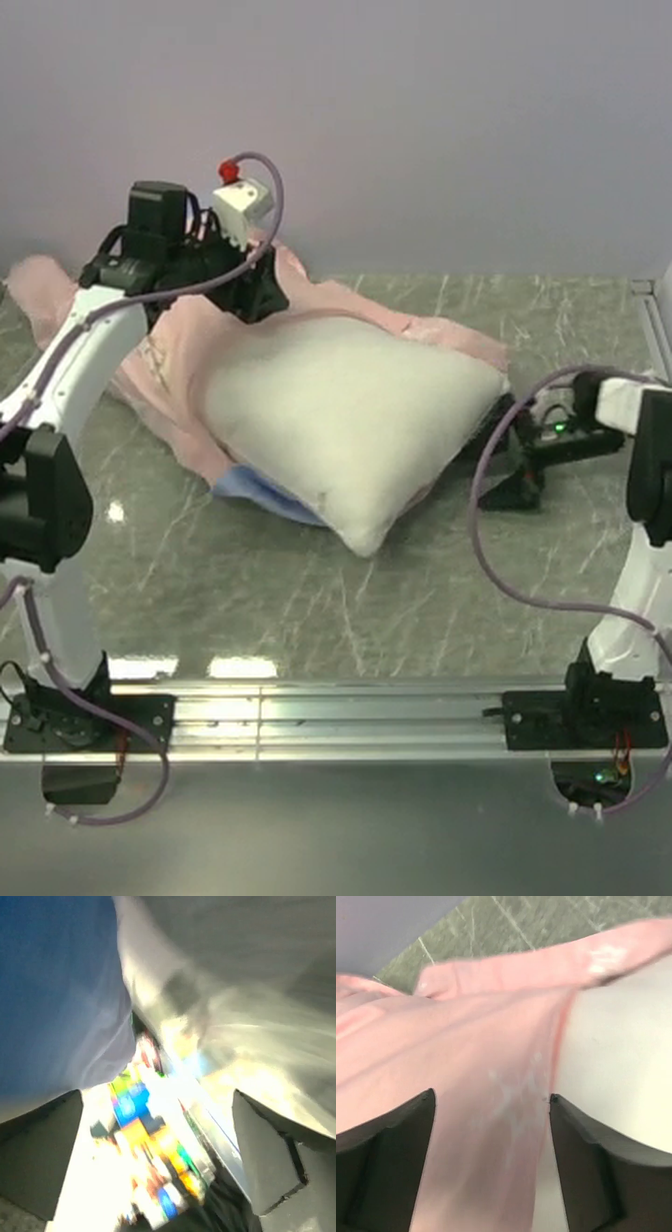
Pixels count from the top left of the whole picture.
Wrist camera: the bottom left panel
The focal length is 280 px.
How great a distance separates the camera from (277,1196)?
9.0cm

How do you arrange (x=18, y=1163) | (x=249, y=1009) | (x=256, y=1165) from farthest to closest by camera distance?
(x=249, y=1009), (x=256, y=1165), (x=18, y=1163)

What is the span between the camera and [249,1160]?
119mm

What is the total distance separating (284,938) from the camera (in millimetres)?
90

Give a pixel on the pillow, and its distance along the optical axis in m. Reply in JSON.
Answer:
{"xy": [251, 966], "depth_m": 0.117}

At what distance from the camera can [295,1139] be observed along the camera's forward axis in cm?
8.3

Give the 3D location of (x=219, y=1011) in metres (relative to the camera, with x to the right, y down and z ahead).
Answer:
(0.034, -0.034, 0.181)

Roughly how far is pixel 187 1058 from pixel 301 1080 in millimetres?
278

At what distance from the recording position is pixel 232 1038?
0.187 metres

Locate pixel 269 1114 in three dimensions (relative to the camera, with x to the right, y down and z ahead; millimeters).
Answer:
(39, 20, 107)

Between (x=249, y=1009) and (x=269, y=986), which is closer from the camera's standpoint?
(x=269, y=986)

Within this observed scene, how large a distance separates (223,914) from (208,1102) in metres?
0.370

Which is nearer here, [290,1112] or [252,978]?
[252,978]

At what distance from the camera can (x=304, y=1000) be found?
98mm

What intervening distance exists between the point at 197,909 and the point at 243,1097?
0.303 ft

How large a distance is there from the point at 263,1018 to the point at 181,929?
75 millimetres

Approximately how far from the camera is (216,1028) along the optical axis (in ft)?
0.683

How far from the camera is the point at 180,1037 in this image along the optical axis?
363 millimetres
